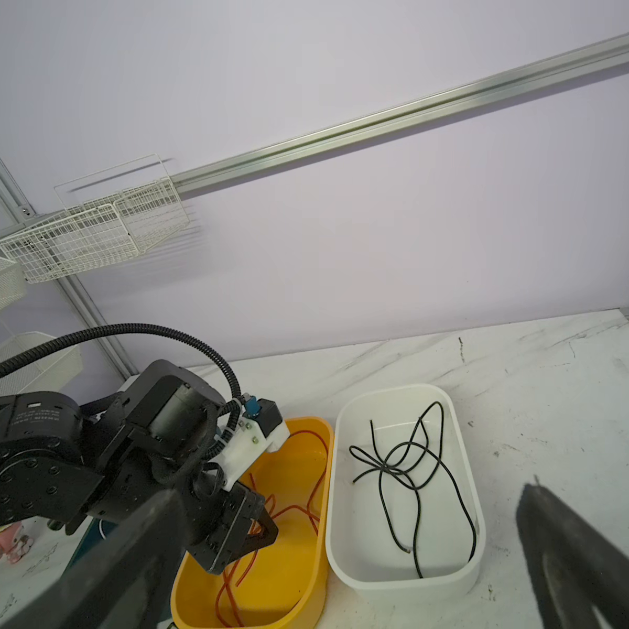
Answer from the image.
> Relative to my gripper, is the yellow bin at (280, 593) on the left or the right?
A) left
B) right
A
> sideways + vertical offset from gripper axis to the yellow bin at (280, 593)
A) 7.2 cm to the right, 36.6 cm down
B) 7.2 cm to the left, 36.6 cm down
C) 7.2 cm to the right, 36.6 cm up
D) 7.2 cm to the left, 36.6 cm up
B
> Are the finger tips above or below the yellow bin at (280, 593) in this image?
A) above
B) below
A
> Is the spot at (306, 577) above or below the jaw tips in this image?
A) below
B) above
A
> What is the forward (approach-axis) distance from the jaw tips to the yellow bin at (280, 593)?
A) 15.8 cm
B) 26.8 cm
A
